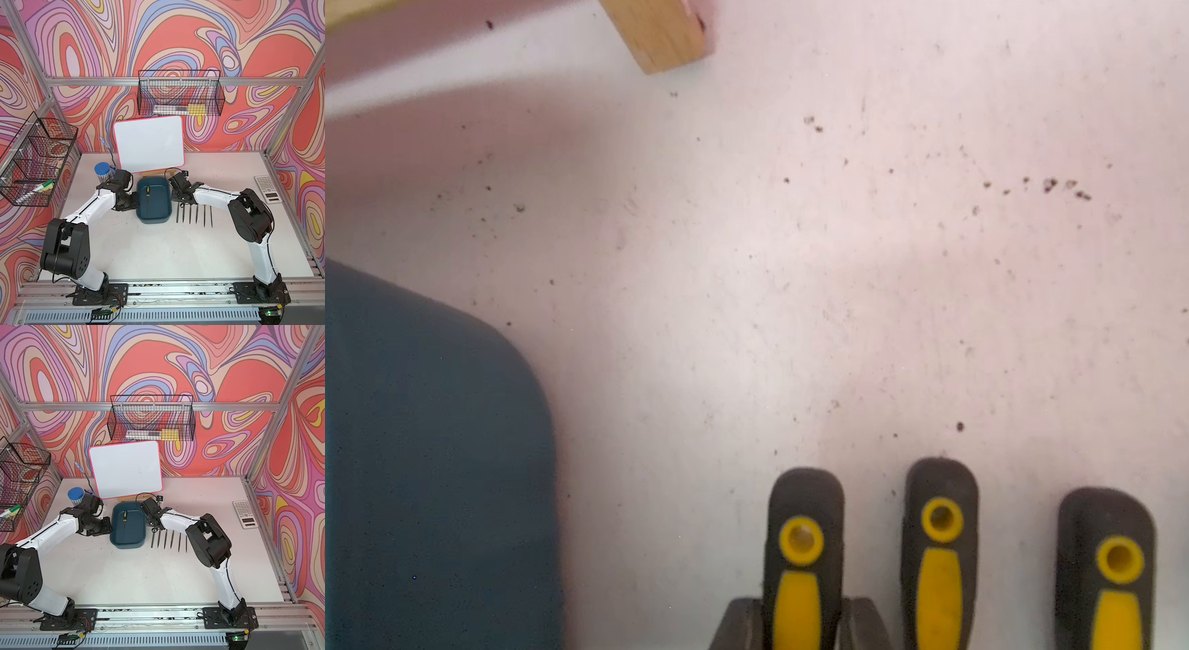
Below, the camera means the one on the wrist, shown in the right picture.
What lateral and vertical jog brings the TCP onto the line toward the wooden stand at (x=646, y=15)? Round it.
Left 4 centimetres / up 11 centimetres.
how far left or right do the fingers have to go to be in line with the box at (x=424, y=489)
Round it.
Left 7 centimetres.
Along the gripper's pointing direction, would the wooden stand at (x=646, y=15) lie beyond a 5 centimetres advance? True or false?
True.
